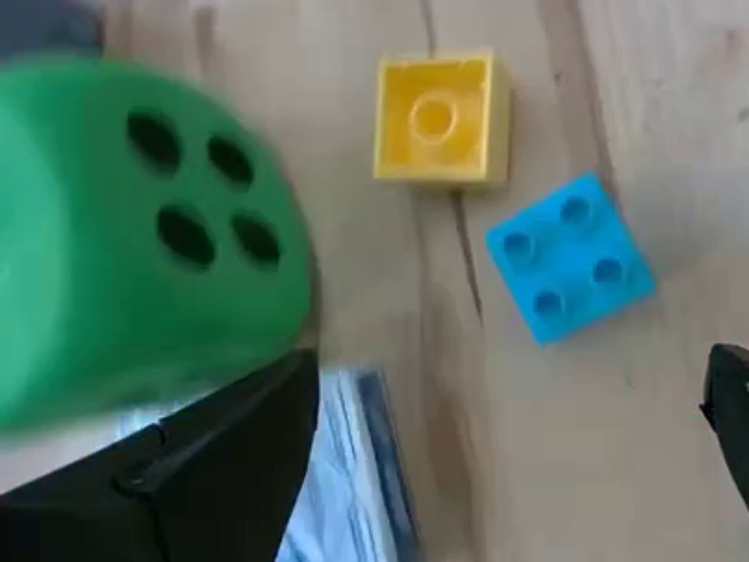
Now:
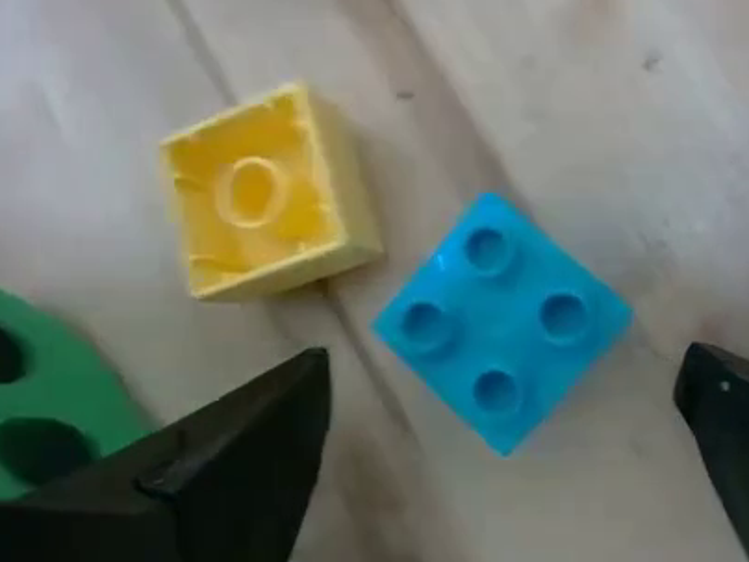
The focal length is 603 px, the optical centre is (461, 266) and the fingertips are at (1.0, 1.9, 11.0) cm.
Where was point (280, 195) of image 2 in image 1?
[450, 129]
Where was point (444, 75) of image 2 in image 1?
[593, 71]
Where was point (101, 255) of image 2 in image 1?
[306, 115]
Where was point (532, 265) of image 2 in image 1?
[601, 233]
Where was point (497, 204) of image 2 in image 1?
[593, 183]
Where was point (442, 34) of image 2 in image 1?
[602, 40]
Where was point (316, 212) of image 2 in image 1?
[470, 149]
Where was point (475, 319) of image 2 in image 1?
[551, 255]
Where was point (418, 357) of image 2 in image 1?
[505, 266]
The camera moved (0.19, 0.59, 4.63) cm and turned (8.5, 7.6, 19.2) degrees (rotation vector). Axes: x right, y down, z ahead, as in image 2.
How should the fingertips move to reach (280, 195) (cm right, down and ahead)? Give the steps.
In image 1: (450, 129)
Lens distortion: small
Without the rotation = (450, 129) rotated by (-8.5, -7.6, -19.2) degrees = (342, 242)
Shift in x = 342 - 280 = 62 px
Pixels from centre = 342 - 461 = -119 px
Depth = (focal length × move right - pixels from centre × move ahead) / shift = (603 × 0.19 - (-119) × 4.63) / 62 = (114.57 - (-550.97)) / 62 = 665.54 / 62 = 10.7 cm
Right of the camera = (x - centre x) × depth / focal length = (280 - 461) × 10.7 / 603 = -3.2 cm
Down from the camera = (y - centre y) × depth / focal length = (195 - 266) × 10.7 / 603 = -1.3 cm
From the fingertips = (right, down, depth) - fingertips = (-3.2, -1.3, 10.7) - (1.0, 1.9, 11.0) = (-4.2, -3.2, -0.3) cm
Would the fingertips close on that exact spot? no
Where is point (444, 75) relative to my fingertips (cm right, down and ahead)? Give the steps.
In image 1: (593, 71)
Lens distortion: small
Without the rotation = (593, 71) rotated by (-8.5, -7.6, -19.2) degrees = (456, 149)
Shift in y = 149 - 75 = 74 px
Pixels from centre = 149 - 266 = -117 px
Depth = (focal length × move down - pixels from centre × move ahead) / shift = (603 × 0.59 - (-117) × 4.63) / 74 = (355.77 - (-541.71)) / 74 = 897.48 / 74 = 12.1 cm
Right of the camera = (x - centre x) × depth / focal length = (444 - 461) × 12.1 / 603 = -0.3 cm
Down from the camera = (y - centre y) × depth / focal length = (75 - 266) × 12.1 / 603 = -3.8 cm
From the fingertips = (right, down, depth) - fingertips = (-0.3, -3.8, 12.1) - (1.0, 1.9, 11.0) = (-1.3, -5.7, 1.1) cm
Would the fingertips close on that exact spot? no
